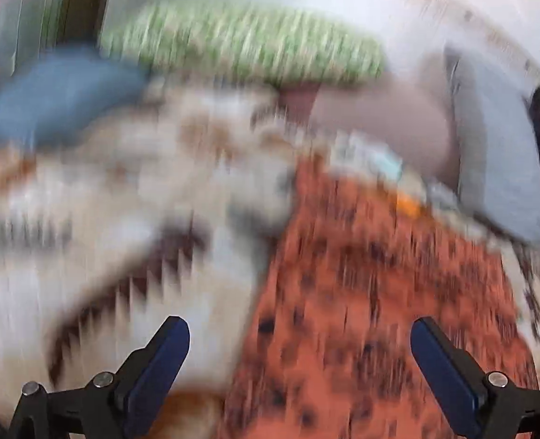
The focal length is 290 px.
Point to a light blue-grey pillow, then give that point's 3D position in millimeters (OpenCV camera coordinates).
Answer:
(495, 150), at (542, -180, 527)

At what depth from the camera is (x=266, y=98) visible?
621 mm

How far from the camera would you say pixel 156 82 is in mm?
528

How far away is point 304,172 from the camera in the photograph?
18.14 inches

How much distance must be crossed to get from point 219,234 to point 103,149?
229 mm

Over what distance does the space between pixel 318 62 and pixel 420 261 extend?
449mm

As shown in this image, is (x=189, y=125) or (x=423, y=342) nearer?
(x=423, y=342)

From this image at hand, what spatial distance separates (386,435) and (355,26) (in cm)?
100.2

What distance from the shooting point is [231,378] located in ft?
0.646

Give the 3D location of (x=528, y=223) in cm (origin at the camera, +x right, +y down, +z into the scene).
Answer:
(66.6, -0.4, 52.0)

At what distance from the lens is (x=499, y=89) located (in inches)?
23.24

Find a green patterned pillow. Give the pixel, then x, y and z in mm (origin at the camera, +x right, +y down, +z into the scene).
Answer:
[242,39], at (-66, -383, 523)

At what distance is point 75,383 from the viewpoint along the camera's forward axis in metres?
0.148

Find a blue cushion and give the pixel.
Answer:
(64,95)

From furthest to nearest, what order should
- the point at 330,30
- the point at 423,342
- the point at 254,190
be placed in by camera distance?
the point at 330,30, the point at 254,190, the point at 423,342

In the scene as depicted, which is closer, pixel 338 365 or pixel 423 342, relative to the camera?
pixel 423 342

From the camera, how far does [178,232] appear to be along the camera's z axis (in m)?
0.288

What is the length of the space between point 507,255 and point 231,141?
2.265 ft

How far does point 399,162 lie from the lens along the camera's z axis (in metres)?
0.651

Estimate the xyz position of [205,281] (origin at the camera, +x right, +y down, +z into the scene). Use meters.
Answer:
(-0.061, 0.056, 0.259)
